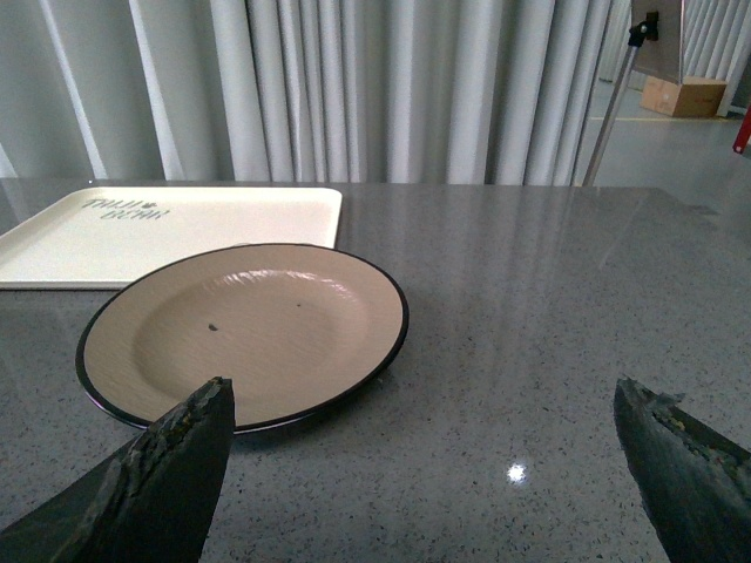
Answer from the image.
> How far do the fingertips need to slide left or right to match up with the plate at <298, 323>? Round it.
7 centimeters to the left
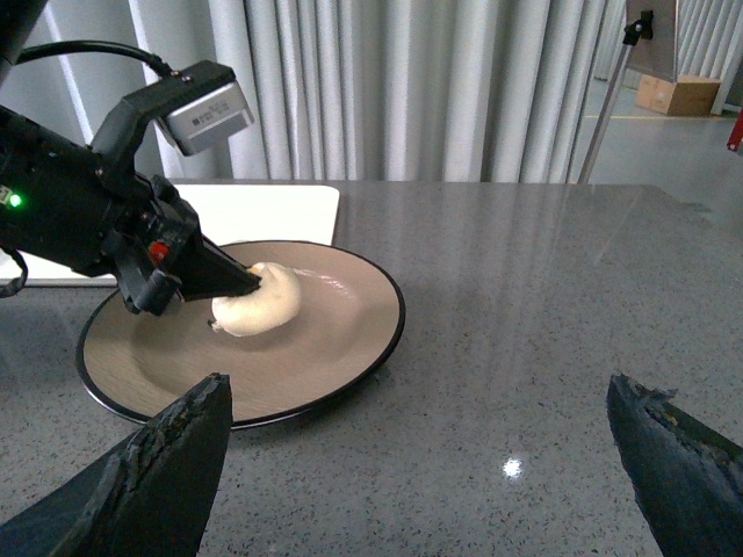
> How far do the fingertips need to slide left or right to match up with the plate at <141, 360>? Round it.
16 centimeters to the left
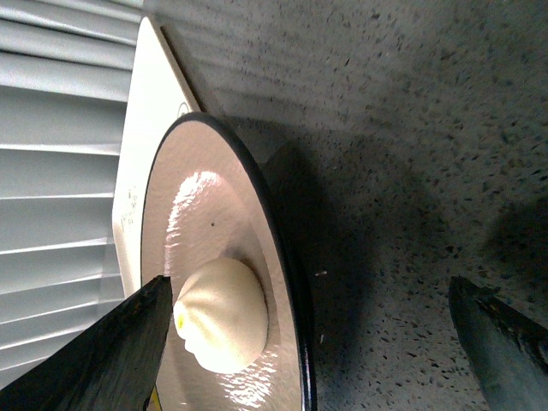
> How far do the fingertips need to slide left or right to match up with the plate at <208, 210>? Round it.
5 centimeters to the left
